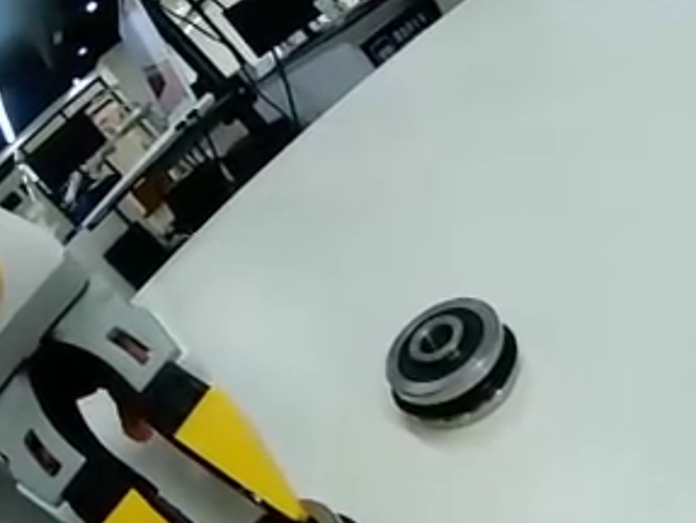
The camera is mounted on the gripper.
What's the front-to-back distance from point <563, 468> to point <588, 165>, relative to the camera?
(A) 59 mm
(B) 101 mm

(B) 101 mm

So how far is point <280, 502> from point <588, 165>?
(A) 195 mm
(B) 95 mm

(A) 195 mm

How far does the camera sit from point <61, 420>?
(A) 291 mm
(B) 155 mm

(B) 155 mm

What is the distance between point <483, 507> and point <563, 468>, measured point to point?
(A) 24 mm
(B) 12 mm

(A) 24 mm

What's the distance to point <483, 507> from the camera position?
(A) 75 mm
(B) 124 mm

(B) 124 mm

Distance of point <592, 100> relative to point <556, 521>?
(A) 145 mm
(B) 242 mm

(B) 242 mm

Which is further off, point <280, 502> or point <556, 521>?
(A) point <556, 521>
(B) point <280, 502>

(B) point <280, 502>

